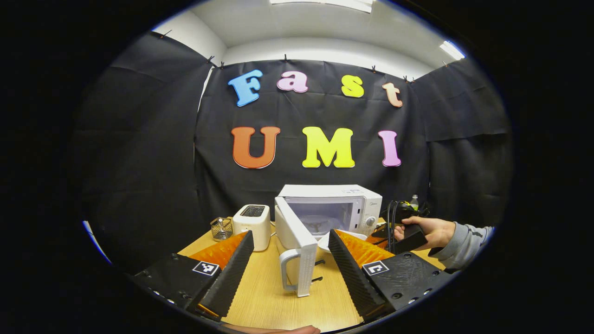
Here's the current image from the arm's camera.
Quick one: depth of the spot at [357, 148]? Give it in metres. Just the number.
0.909
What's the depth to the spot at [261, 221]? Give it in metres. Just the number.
0.458
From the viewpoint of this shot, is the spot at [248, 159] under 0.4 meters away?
no
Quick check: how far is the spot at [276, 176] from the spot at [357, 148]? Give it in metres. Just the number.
0.557
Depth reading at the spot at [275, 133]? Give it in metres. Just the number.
0.873
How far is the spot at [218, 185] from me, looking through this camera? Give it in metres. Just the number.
0.845
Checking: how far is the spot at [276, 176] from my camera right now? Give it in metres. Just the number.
0.876
